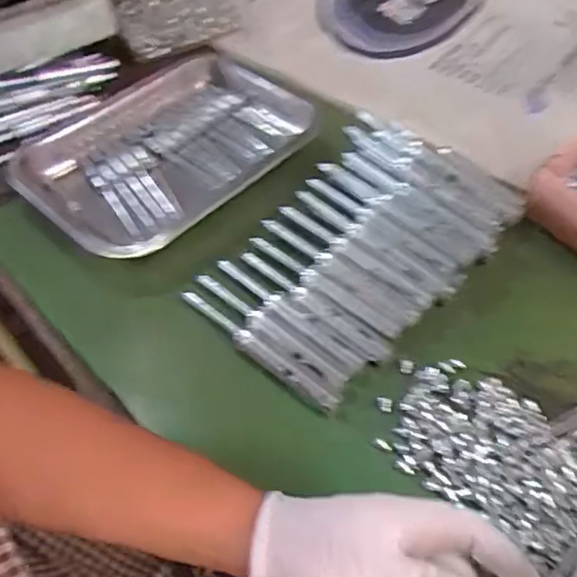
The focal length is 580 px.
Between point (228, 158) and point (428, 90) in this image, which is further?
point (428, 90)

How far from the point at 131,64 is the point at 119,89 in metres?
0.043

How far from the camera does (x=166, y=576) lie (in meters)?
0.497

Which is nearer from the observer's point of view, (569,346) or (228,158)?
(569,346)

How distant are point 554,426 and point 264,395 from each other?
0.662 feet

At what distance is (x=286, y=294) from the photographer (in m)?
0.453

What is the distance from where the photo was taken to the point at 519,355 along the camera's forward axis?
0.428 m

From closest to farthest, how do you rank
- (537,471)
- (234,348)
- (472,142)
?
(537,471)
(234,348)
(472,142)

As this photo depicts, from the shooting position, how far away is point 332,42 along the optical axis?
0.689m

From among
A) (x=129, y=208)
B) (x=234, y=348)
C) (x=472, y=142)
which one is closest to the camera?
(x=234, y=348)

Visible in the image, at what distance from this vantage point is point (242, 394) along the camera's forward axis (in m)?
0.419

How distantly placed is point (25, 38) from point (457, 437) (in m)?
0.579

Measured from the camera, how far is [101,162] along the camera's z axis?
0.557 m

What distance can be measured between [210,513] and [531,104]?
0.508m

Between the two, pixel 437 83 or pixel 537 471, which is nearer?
pixel 537 471

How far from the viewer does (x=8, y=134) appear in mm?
582

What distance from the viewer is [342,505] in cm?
31.3

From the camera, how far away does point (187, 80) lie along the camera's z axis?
2.038 feet

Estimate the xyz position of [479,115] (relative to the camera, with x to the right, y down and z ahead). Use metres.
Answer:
(0.202, -0.183, 0.613)

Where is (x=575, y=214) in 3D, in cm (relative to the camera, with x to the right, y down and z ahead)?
(22.5, -5.8, 45.1)

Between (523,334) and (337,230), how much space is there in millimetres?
167

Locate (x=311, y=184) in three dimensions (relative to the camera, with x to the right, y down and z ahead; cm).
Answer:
(2.0, -9.1, 51.1)

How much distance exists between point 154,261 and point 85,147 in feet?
0.572
